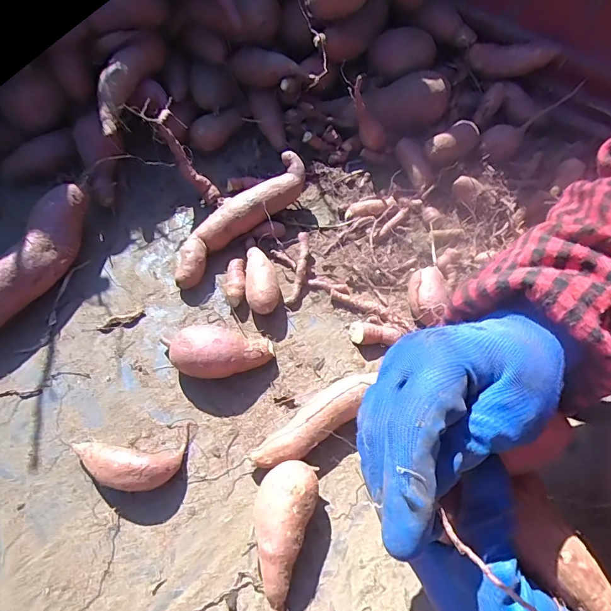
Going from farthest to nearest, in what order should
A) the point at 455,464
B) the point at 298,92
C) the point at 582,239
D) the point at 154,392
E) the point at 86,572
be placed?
the point at 298,92, the point at 154,392, the point at 86,572, the point at 582,239, the point at 455,464

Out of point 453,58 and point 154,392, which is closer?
point 154,392

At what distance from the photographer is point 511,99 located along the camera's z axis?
58.8 cm

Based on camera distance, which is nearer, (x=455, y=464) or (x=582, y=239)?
(x=455, y=464)

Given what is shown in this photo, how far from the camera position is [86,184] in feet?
1.523

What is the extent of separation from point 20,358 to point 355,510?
0.348 m

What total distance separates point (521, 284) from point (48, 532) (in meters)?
0.393

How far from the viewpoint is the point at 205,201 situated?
0.516 m

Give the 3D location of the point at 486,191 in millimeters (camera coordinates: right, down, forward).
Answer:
(220, -139, 507)

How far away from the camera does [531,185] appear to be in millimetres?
552

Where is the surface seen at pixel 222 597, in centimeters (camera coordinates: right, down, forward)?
(-6.5, 22.6, 32.3)

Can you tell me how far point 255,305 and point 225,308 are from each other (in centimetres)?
4.3

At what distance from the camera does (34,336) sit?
0.414 m

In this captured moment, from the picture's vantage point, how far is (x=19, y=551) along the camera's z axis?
1.074 ft

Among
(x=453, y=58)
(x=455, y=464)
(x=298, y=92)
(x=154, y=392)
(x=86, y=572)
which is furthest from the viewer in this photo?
(x=453, y=58)

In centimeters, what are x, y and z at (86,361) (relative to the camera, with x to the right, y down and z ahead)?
(-21.4, 5.4, 40.7)

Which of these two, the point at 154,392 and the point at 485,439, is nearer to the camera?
the point at 485,439

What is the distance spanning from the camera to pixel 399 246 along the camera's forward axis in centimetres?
50.1

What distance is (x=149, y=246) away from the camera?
0.485m

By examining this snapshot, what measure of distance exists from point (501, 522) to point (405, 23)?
60.0cm

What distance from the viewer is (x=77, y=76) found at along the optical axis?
0.501m

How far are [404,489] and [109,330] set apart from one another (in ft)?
1.165

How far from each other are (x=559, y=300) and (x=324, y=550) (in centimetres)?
26.8
